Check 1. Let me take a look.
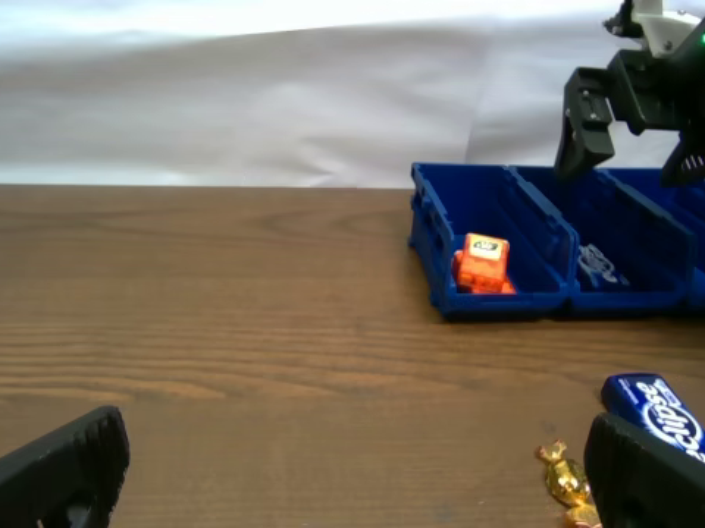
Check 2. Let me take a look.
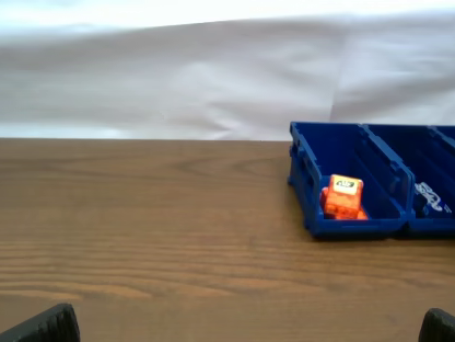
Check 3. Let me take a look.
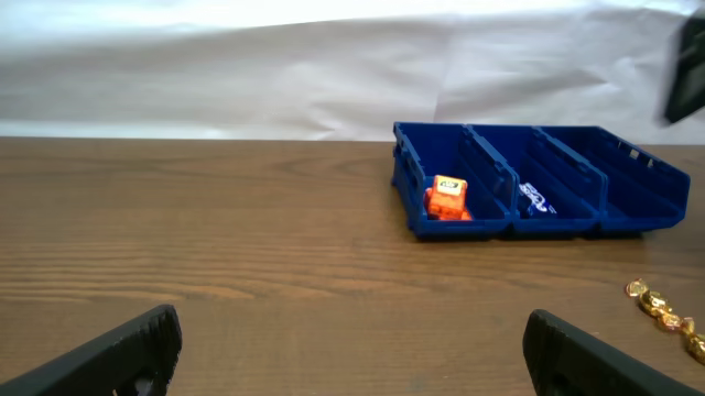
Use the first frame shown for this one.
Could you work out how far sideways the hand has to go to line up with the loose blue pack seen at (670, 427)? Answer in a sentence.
Centering the tool tip on the loose blue pack seen at (670, 427) calls for a sideways translation of 7.2 inches to the right.
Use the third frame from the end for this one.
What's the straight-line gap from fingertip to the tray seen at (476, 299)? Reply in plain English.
Distance from the fingertips to the tray seen at (476, 299): 11.5 inches.
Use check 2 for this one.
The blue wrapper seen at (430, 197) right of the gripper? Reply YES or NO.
YES
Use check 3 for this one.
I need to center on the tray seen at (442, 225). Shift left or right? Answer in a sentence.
The lateral correction needed for the tray seen at (442, 225) is to the right.
